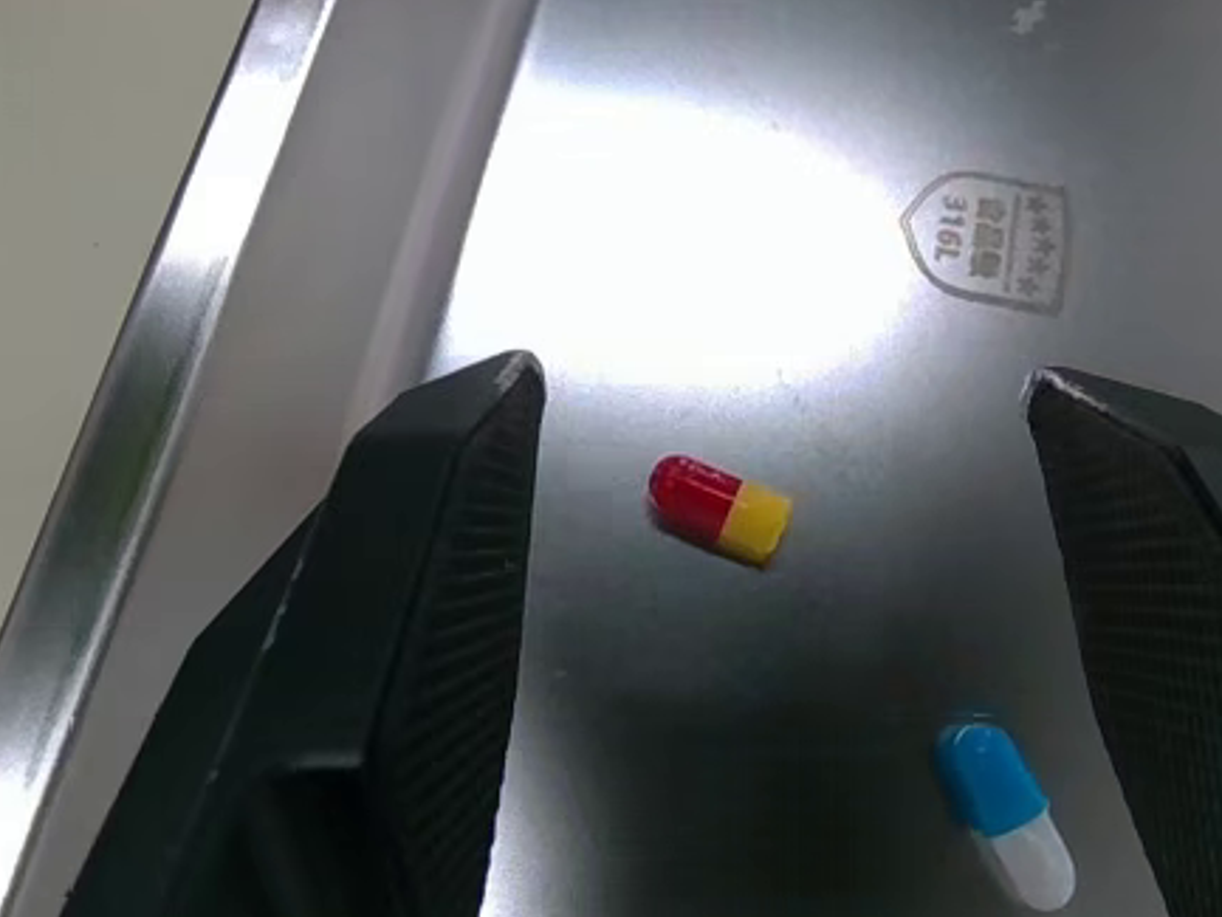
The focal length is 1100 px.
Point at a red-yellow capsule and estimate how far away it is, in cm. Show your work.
Position in the image: (721, 509)
Edges: (647, 483), (780, 537)
Apparent span = sqrt((780 - 647)^2 + (537 - 483)^2) = 144 px
Physical span: about 1.8 cm
Distance = focal length * physical span / apparent span = 1100 * 1.8 / 144 = 13.8 cm
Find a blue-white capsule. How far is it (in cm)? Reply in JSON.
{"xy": [1000, 819], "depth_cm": 12.6}
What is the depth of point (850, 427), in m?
0.15
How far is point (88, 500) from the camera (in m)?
0.12
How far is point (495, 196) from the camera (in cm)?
15.5
